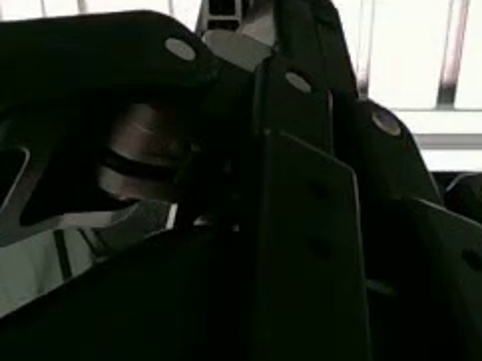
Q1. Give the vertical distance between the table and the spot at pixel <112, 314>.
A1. 253 millimetres

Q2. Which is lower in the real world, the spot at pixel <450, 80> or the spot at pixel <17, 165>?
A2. the spot at pixel <450, 80>

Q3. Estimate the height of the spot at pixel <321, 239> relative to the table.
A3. 241 millimetres

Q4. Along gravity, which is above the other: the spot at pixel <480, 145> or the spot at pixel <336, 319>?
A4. the spot at pixel <336, 319>

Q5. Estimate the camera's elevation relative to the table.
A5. 304 millimetres

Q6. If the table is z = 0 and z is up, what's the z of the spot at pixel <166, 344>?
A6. 255 millimetres

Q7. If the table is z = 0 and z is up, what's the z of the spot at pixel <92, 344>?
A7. 258 millimetres

